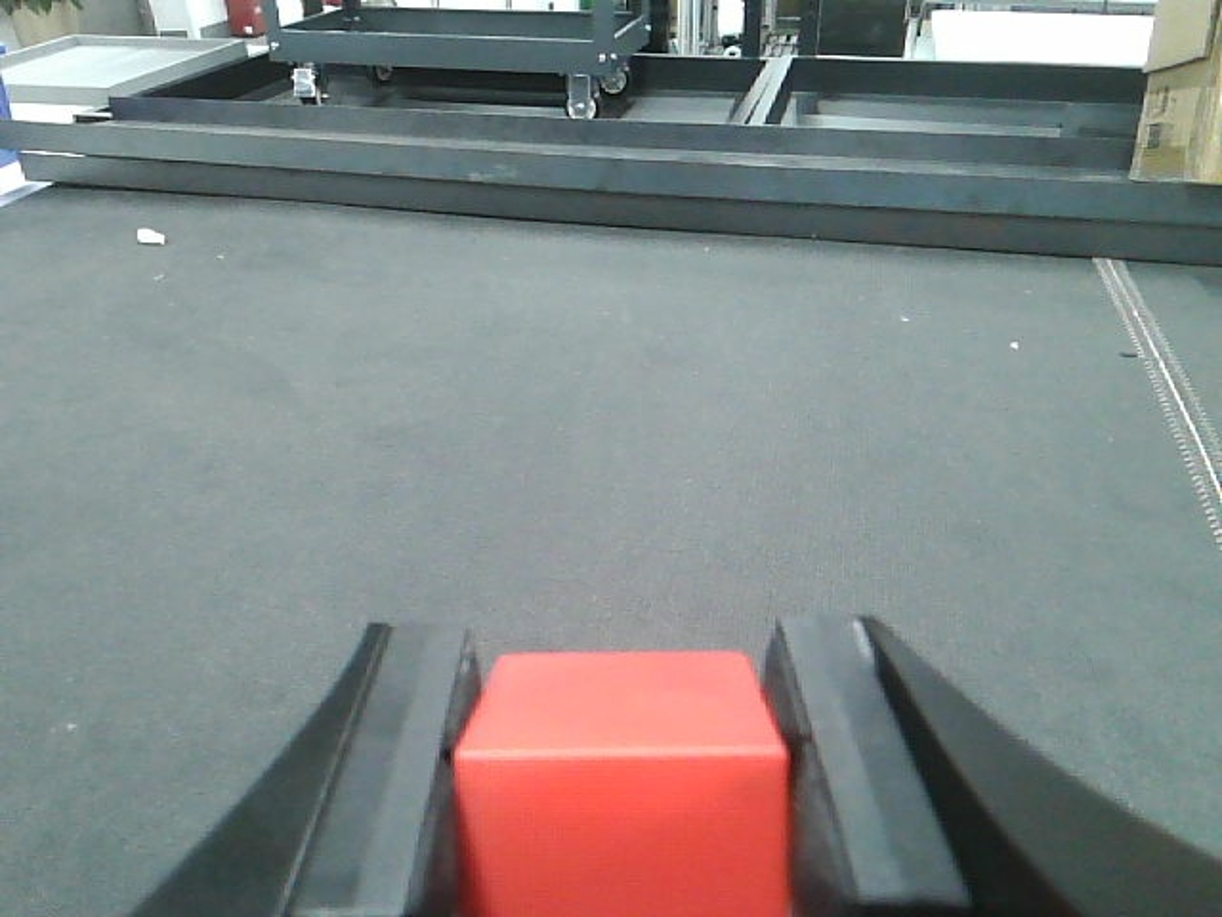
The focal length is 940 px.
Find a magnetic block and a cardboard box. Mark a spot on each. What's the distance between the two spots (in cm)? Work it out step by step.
Magnetic block: pixel (621, 778), depth ≈ 9.6 cm
Cardboard box: pixel (1180, 113), depth ≈ 91.6 cm
Gap in the image plane ≈ 64.6 cm
Depth gap = 91.6 - 9.6 = 82.0 cm
Distance = √(gap in the image plane² + depth gap²) = √(64.6² + 82.0²) = 104.4 cm
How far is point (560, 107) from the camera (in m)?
1.803
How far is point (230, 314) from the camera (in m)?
0.882
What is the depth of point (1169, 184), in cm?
87.7
